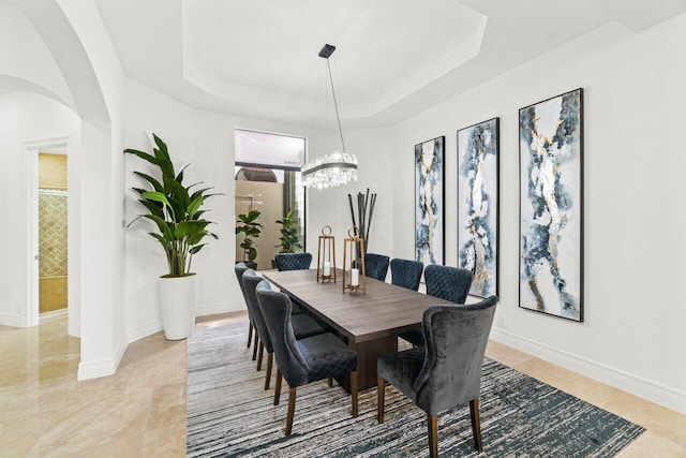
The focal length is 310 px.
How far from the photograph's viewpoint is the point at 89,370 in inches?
107

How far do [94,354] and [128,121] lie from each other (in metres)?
2.41

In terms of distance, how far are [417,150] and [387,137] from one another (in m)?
0.82

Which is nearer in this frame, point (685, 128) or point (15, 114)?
point (685, 128)

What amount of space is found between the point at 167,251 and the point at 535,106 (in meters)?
4.18

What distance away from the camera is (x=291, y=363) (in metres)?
1.91

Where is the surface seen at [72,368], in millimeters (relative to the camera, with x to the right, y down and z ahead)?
(-2497, 1285, 2902)

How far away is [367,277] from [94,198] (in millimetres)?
2759

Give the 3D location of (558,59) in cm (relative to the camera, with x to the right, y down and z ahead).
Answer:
(202, -158, 294)

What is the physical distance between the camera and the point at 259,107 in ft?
14.9

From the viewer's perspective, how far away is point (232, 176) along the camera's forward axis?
4738mm

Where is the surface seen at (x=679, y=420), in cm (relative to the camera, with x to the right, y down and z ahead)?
(227, 129, 212)

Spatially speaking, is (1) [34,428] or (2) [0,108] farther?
(2) [0,108]

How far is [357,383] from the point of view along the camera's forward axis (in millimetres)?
2215

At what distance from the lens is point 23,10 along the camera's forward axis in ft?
5.72

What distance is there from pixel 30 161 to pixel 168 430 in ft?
13.4

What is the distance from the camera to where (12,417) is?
2152 mm

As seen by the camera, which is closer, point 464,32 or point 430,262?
point 464,32

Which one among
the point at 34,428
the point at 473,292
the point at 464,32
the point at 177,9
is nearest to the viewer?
the point at 34,428

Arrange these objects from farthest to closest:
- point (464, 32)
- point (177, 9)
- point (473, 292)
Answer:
point (473, 292) > point (464, 32) > point (177, 9)

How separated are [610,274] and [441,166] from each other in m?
2.18

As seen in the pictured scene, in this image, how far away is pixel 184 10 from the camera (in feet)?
8.83

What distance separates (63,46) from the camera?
209 centimetres
